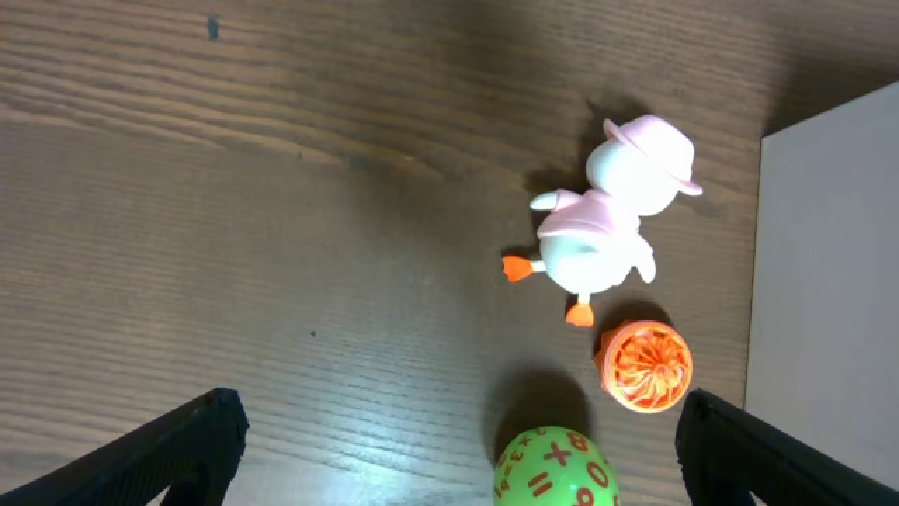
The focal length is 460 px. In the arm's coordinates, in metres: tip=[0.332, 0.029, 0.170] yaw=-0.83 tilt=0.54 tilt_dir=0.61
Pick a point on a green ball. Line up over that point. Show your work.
Green ball: pixel (554, 470)
Where the gripper would land: (428, 333)
Offset right in the picture ≈ 0.061 m
Offset up in the picture ≈ -0.061 m
Picture right, in the arm's axes = (cos(yaw), sin(yaw)) = (cos(-0.83), sin(-0.83)) = (0.675, -0.738)
Picture up, in the arm's axes = (-sin(yaw), cos(yaw)) = (0.738, 0.675)
Move = offset right * picture right + offset up * picture up = 0.061 * (0.675, -0.738) + (-0.061) * (0.738, 0.675) = (-0.004, -0.086) m
Goal = tip + move = (0.332, 0.029) + (-0.004, -0.086) = (0.328, -0.057) m
Distance to move = sqrt((-0.004)^2 + (-0.086)^2) = 0.086 m
Already lined up (within 0.02 m)? 0.086 >= 0.02, so no
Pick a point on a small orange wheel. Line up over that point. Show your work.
Small orange wheel: pixel (644, 359)
Where the gripper would land: (428, 333)
Offset right in the picture ≈ 0.122 m
Offset up in the picture ≈ -0.012 m
Picture right, in the arm's axes = (cos(yaw), sin(yaw)) = (cos(-0.83), sin(-0.83)) = (0.675, -0.738)
Picture up, in the arm's axes = (-sin(yaw), cos(yaw)) = (0.738, 0.675)
Move = offset right * picture right + offset up * picture up = 0.122 * (0.675, -0.738) + (-0.012) * (0.738, 0.675) = (0.073, -0.098) m
Goal = tip + move = (0.332, 0.029) + (0.073, -0.098) = (0.405, -0.069) m
Distance to move = sqrt(0.073^2 + (-0.098)^2) = 0.122 m
Already lined up (within 0.02 m)? 0.122 >= 0.02, so no
